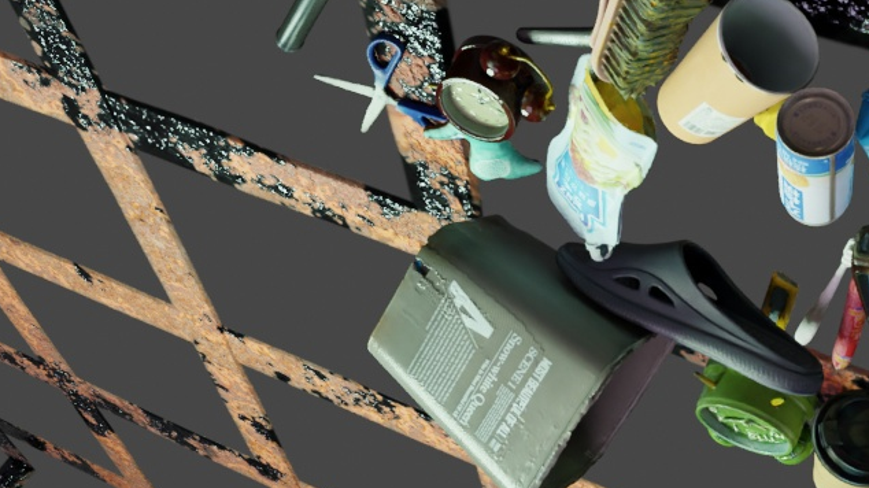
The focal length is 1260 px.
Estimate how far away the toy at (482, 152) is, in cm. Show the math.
Opposite edges: (424, 134), (541, 167)
Real size ≈ 11.1 cm
Apparent size = √((541 - 424)² + (167 - 134)²) = 122 px
Depth = focal length · real size / apparent size = 1260 · 11.1 / 122 = 114.6 cm
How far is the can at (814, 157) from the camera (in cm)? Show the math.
Opposite edges: (814, 87), (814, 227)
Real size ≈ 9.9 cm
Apparent size = 227 - 87 = 140 px
Depth = focal length · real size / apparent size = 1260 · 9.9 / 140 = 89.1 cm
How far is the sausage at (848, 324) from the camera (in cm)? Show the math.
Opposite edges: (856, 285), (836, 369)
Real size ≈ 7.6 cm
Apparent size = √((856 - 836)² + (369 - 285)²) = 86 px
Depth = focal length · real size / apparent size = 1260 · 7.6 / 86 = 111.3 cm
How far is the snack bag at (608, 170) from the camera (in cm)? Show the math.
Opposite edges: (584, 55), (601, 260)
Real size ≈ 17.4 cm
Apparent size = √((601 - 584)² + (260 - 55)²) = 206 px
Depth = focal length · real size / apparent size = 1260 · 17.4 / 206 = 106.4 cm
